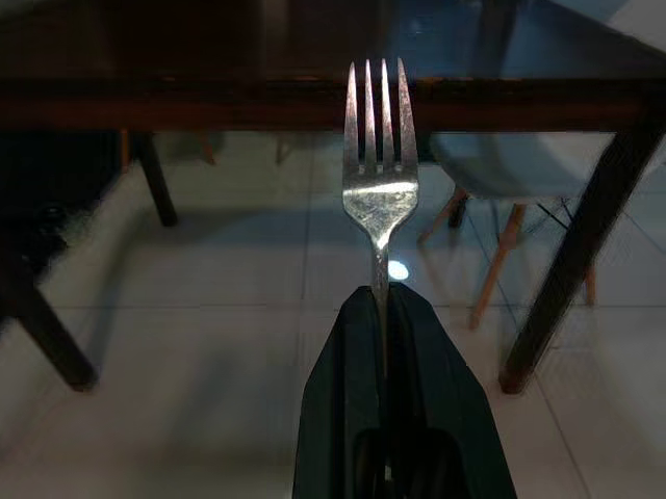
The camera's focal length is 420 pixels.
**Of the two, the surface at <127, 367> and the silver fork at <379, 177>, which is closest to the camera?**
silver fork at <379, 177>

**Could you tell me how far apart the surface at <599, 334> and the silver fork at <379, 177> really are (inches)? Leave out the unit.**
43.8

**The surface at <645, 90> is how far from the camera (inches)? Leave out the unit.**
18.4

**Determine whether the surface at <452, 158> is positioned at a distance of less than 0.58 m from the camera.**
No.

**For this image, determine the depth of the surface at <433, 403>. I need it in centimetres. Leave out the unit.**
6.8

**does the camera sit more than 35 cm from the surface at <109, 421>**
Yes.

